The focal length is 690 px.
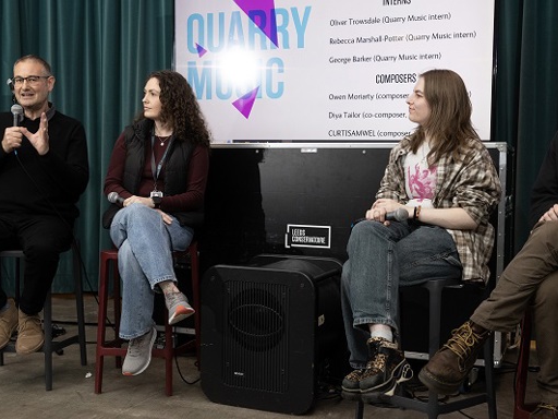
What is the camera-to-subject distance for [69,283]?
14.4ft

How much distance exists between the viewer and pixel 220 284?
2424mm

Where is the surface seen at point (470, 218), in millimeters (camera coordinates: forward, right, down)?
(2082, 586, 28)

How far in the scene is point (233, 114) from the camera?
12.2 feet

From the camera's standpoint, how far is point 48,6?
4.35 meters

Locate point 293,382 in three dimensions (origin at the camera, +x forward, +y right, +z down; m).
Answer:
(2.32, 0.05, 0.58)

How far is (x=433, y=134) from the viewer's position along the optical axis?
225 centimetres

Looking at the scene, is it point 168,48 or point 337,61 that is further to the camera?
point 168,48

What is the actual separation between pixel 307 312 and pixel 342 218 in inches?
25.5

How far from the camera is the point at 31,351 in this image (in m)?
2.64

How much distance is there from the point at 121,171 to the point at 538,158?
1902 millimetres

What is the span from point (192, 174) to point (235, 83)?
3.54ft

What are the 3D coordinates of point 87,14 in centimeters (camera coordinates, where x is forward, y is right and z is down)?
(434, -117, -120)

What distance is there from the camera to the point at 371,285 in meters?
1.98

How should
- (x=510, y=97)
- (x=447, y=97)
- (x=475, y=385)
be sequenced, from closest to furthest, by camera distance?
1. (x=447, y=97)
2. (x=475, y=385)
3. (x=510, y=97)

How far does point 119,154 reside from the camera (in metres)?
2.87

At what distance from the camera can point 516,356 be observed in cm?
315

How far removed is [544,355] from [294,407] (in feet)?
2.94

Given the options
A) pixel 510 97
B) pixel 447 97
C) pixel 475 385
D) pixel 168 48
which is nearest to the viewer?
pixel 447 97

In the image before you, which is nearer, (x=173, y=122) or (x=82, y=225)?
(x=173, y=122)

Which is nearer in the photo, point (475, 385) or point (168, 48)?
point (475, 385)

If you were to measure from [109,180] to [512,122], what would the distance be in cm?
187

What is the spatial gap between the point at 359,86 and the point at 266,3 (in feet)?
2.28
